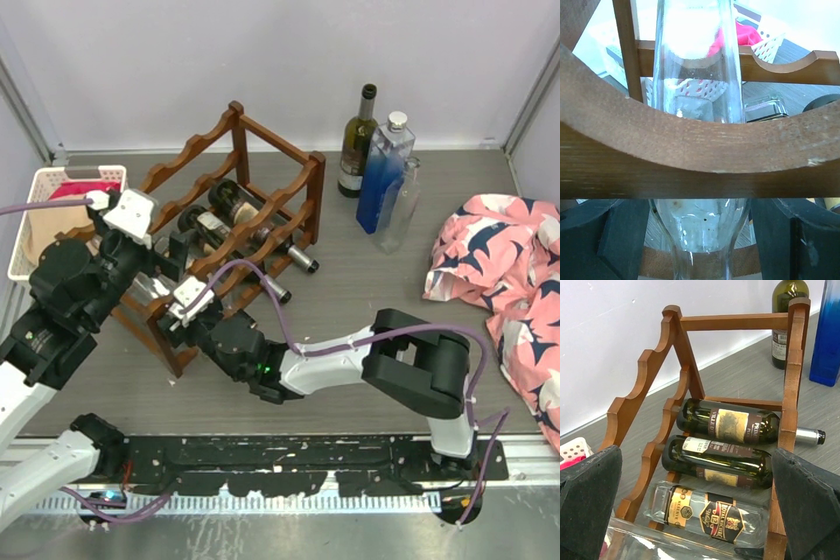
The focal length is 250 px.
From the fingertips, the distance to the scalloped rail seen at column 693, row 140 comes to 9.3 centimeters.
